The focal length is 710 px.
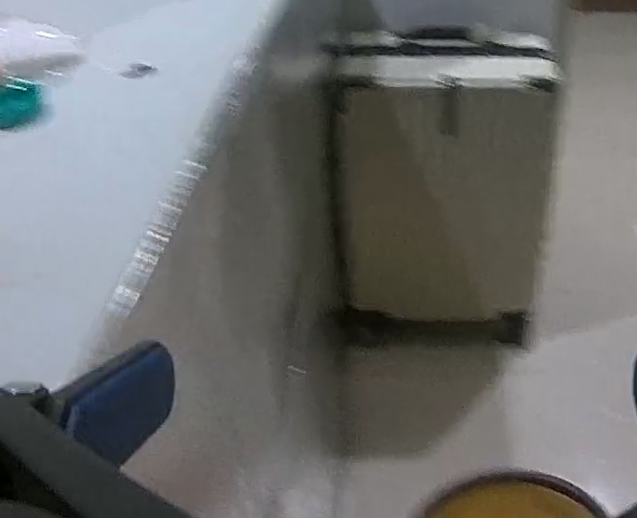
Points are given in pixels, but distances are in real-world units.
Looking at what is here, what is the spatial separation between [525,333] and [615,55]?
1559 millimetres

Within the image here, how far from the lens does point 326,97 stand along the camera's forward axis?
1.048 meters

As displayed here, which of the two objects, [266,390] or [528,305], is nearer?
[266,390]

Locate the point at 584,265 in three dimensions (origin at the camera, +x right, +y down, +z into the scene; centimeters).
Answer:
(57.2, 2.2, 146.5)

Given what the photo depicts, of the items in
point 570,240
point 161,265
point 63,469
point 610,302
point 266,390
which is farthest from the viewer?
point 570,240

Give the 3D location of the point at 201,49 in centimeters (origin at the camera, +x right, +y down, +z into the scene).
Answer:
(-10.6, -18.1, 60.4)

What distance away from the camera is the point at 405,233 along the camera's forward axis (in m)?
1.185

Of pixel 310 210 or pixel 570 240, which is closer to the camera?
pixel 310 210

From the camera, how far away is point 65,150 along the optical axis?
18.65 inches

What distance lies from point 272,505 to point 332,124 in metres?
0.617

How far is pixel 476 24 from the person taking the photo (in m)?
1.167

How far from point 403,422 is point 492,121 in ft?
1.713

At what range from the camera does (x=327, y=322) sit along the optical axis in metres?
1.093

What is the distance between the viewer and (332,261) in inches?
45.48

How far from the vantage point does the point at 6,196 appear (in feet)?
1.410

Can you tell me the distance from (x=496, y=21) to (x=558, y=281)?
57.0cm

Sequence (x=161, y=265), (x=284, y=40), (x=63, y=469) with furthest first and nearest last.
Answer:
(x=284, y=40) > (x=161, y=265) > (x=63, y=469)

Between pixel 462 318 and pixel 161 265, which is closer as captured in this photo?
pixel 161 265

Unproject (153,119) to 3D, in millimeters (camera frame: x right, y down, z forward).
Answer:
(-120, -98, 498)

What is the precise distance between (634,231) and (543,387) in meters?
0.550

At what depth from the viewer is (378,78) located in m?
1.031

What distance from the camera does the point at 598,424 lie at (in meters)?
1.128

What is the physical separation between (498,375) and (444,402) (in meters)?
0.119
